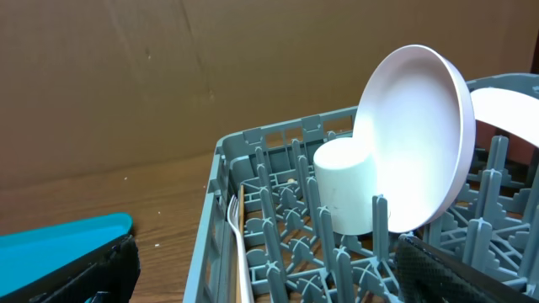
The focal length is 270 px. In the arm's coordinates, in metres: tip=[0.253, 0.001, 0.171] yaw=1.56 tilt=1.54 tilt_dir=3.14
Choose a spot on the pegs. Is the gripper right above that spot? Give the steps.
Pegs: pixel (381, 220)
Where the gripper would land: below the picture
Gap right in the picture ≈ 0.083 m
Gap up in the picture ≈ 0.127 m
Picture right, in the arm's axes = (cos(yaw), sin(yaw)) = (cos(1.56), sin(1.56)) = (0.011, 1.000)
Picture up, in the arm's axes = (-sin(yaw), cos(yaw)) = (-1.000, 0.011)
Move = gap right * picture right + gap up * picture up = 0.083 * (0.011, 1.000) + 0.127 * (-1.000, 0.011) = (-0.126, 0.084) m
Goal = tip + move = (0.253, 0.001) + (-0.126, 0.084) = (0.127, 0.085) m
Length of the move = sqrt((-0.126)^2 + 0.084^2) = 0.151 m
Lined up (within 0.02 m)? 0.151 >= 0.02, so no
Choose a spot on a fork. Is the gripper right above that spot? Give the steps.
Fork: pixel (242, 260)
Where the gripper would land: below the picture
Gap right in the picture ≈ -0.057 m
Gap up in the picture ≈ 0.132 m
Picture right, in the arm's axes = (cos(yaw), sin(yaw)) = (cos(1.56), sin(1.56)) = (0.011, 1.000)
Picture up, in the arm's axes = (-sin(yaw), cos(yaw)) = (-1.000, 0.011)
Move = gap right * picture right + gap up * picture up = -0.057 * (0.011, 1.000) + 0.132 * (-1.000, 0.011) = (-0.133, -0.056) m
Goal = tip + move = (0.253, 0.001) + (-0.133, -0.056) = (0.120, -0.055) m
Length of the move = sqrt((-0.133)^2 + (-0.056)^2) = 0.144 m
Lined up (within 0.02 m)? 0.144 >= 0.02, so no
